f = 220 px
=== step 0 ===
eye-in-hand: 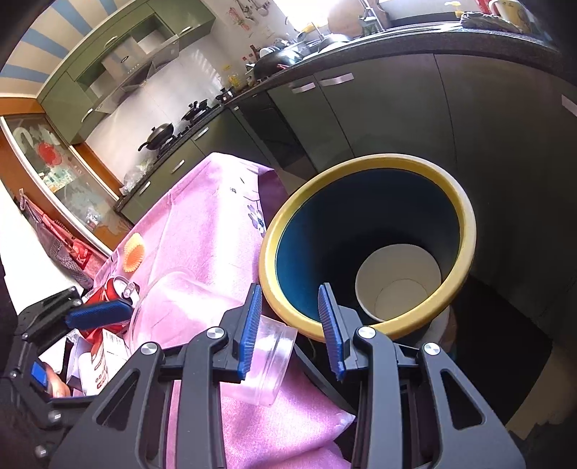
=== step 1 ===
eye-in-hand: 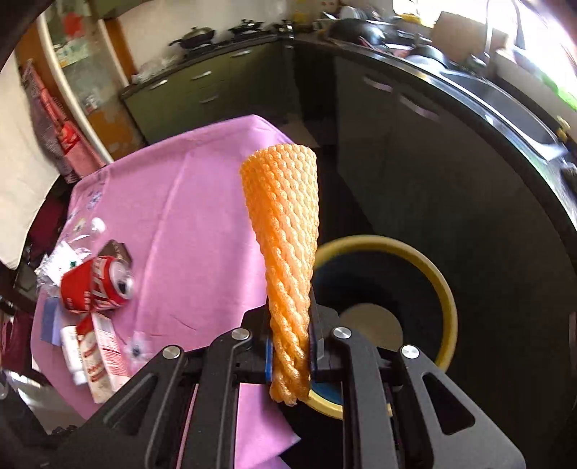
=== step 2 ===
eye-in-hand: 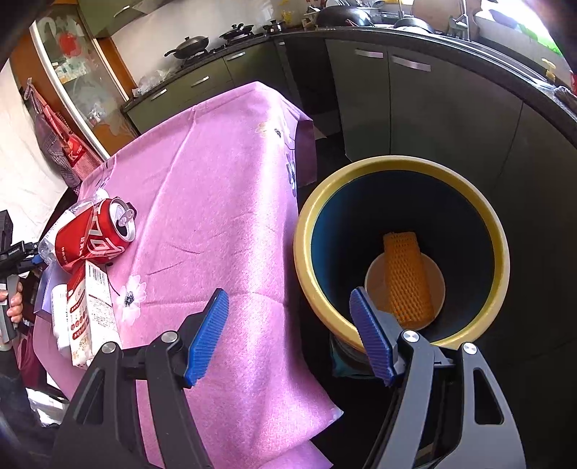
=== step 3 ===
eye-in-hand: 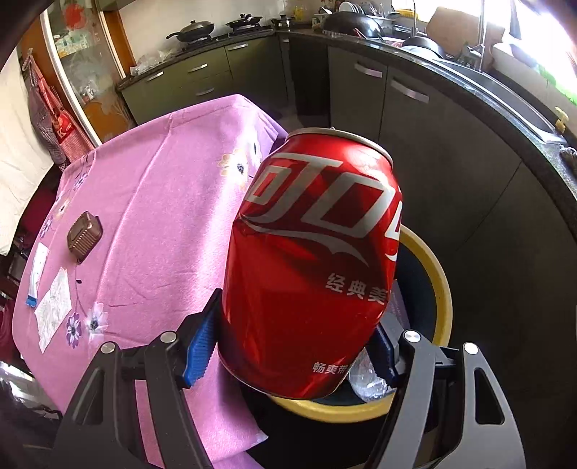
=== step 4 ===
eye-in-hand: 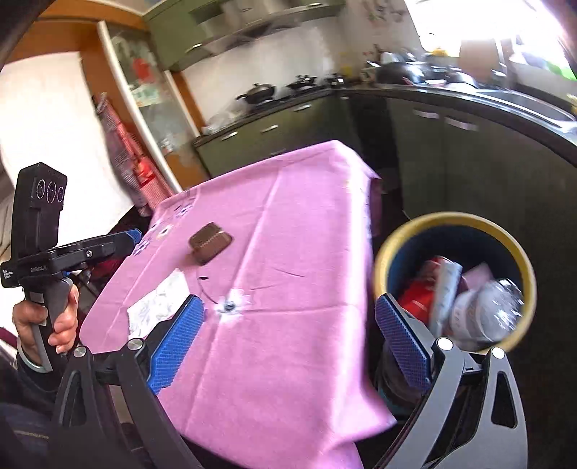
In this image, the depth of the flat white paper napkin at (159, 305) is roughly 29 cm.
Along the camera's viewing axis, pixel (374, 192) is 57 cm out.
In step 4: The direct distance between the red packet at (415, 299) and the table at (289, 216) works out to 23 cm.
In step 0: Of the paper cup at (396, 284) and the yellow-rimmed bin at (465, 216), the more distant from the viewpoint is the paper cup.
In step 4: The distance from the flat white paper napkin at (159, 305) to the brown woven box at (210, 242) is 13 cm.
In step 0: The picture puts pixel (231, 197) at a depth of 32 cm.
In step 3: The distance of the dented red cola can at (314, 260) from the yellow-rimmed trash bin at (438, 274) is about 20 cm.
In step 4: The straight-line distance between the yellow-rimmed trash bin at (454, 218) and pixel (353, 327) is 24 cm.
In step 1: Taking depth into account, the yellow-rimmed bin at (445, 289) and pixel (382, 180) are 57 cm apart.
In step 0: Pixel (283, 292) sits 22 cm from the camera.
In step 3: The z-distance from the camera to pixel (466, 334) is 37 cm.
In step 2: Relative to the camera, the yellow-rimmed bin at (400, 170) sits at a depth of 24 cm.
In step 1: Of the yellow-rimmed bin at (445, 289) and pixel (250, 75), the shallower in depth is the yellow-rimmed bin at (445, 289).
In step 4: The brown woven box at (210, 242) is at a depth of 33 cm.
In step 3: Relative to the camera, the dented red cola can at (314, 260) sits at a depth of 7 cm.
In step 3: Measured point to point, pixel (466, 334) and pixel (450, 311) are 38 cm apart.
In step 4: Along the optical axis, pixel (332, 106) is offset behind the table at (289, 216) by 120 cm.
